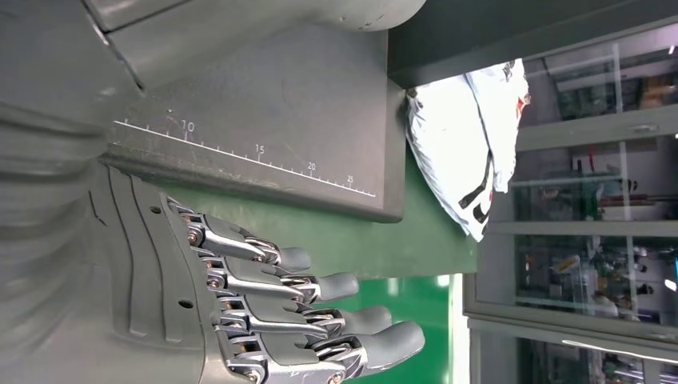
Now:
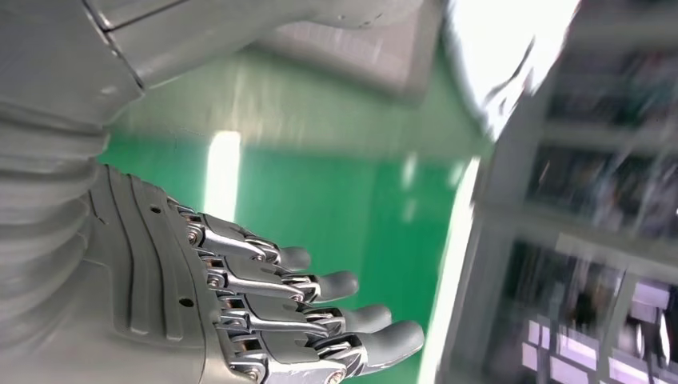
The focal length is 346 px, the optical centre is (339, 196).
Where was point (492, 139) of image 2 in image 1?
[474, 242]
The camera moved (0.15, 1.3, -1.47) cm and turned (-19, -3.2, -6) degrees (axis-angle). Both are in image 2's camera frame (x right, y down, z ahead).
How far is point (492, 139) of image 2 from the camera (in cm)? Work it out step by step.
In image 1: (474, 242)
Lens distortion: small
Without the rotation = (474, 242) rotated by (19, 3.2, 6) degrees = (498, 141)
Shift in x = 498 − 492 = 6 px, too small to triangulate
Estimated depth ≈ 62.6 cm
